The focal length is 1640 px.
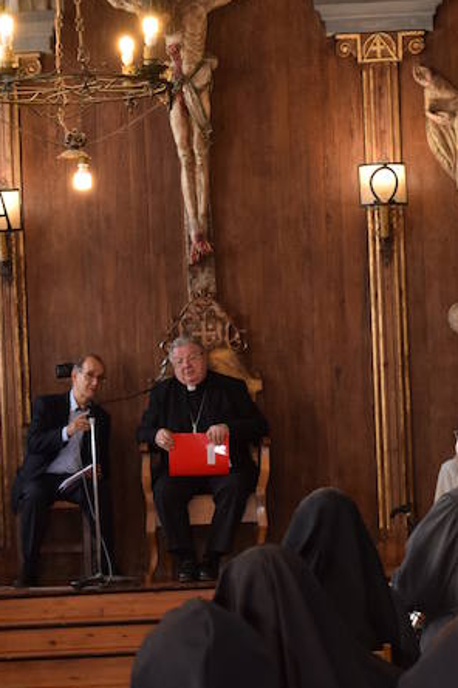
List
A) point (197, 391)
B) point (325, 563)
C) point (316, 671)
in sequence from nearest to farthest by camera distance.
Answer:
point (316, 671)
point (325, 563)
point (197, 391)

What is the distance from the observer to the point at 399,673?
4.09 m

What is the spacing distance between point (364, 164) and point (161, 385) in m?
1.89

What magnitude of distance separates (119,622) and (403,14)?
4.18 m

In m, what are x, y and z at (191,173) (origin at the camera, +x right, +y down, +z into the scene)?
(-0.24, -1.07, 10.34)

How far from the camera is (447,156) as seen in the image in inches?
405

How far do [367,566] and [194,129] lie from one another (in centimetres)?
567

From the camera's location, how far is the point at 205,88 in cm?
1035

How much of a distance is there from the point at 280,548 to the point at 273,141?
6770mm

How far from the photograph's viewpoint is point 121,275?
10484 millimetres

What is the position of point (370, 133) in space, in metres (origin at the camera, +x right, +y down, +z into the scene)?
(0.89, -1.32, 10.35)

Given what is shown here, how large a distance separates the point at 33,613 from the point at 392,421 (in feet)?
8.69

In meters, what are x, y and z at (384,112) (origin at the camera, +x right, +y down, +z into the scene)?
(0.98, -1.46, 10.36)

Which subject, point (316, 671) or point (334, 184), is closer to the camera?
point (316, 671)

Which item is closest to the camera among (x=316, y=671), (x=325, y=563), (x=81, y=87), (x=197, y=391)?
(x=316, y=671)

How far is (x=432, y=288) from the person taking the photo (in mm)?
10337

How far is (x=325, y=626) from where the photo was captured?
374 centimetres

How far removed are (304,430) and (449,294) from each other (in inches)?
49.4

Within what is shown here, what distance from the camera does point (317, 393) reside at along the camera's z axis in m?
10.4

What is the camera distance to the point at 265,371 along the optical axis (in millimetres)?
10403

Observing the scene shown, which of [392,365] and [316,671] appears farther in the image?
[392,365]

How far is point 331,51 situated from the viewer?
10.5 meters
